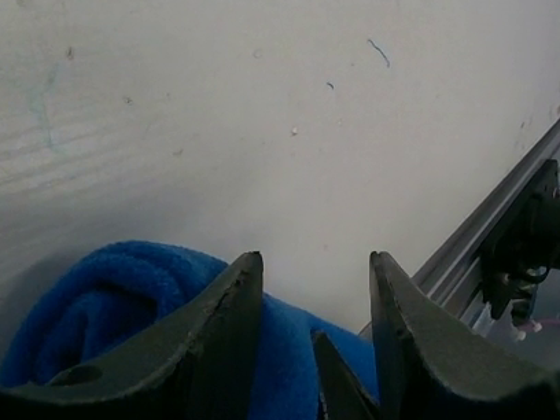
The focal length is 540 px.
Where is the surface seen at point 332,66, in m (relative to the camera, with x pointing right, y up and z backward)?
(0.023, 0.062, -0.229)

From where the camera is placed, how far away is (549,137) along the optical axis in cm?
52.9

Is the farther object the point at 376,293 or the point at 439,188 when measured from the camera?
the point at 439,188

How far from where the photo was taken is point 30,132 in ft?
0.457

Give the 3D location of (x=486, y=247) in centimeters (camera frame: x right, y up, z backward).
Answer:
(15.4, -2.9, -38.8)

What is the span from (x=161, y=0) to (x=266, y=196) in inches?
3.17

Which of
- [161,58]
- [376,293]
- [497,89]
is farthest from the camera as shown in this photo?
[497,89]

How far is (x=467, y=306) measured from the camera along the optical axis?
0.381m

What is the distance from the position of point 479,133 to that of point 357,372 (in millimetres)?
239

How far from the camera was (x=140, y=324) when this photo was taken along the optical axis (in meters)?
0.131

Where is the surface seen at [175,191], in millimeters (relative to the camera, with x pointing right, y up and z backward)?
(-33, 6, -175)

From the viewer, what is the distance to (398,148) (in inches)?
11.16

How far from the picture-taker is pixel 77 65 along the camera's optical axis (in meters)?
0.145

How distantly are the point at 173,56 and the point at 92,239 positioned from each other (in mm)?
59

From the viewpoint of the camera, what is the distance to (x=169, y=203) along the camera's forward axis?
174mm

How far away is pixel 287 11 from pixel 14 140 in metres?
0.111

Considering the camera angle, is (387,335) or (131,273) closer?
(387,335)

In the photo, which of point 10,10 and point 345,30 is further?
point 345,30

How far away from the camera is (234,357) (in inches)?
4.10

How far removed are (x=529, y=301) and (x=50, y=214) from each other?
0.475 meters

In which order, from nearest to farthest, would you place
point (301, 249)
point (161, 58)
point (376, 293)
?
point (376, 293) < point (161, 58) < point (301, 249)

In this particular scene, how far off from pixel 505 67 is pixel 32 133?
36.6cm

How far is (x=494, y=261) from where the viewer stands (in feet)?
1.289
